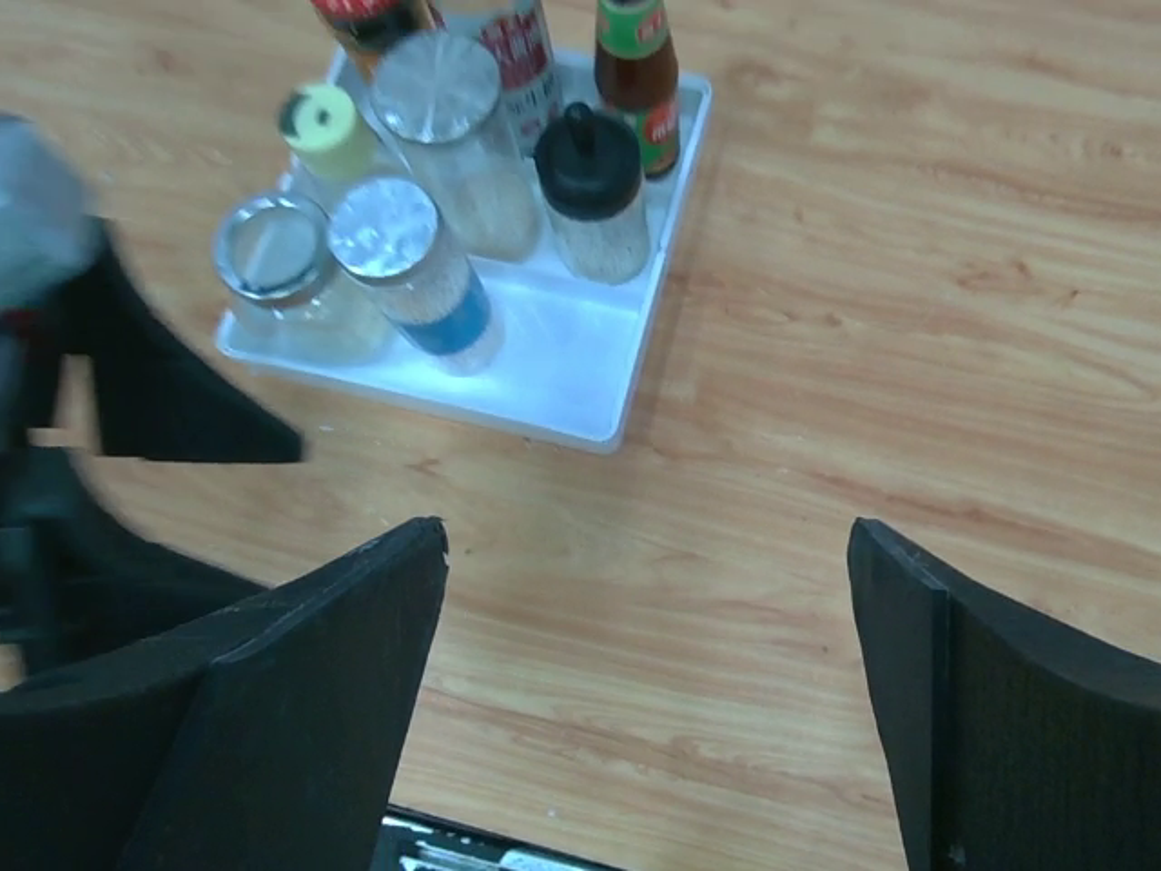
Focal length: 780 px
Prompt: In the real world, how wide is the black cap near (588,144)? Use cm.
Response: Approximately 6.5cm.

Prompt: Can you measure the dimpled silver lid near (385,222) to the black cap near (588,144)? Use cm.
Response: Approximately 12.3cm.

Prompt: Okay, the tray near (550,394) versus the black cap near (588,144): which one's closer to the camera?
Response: The black cap.

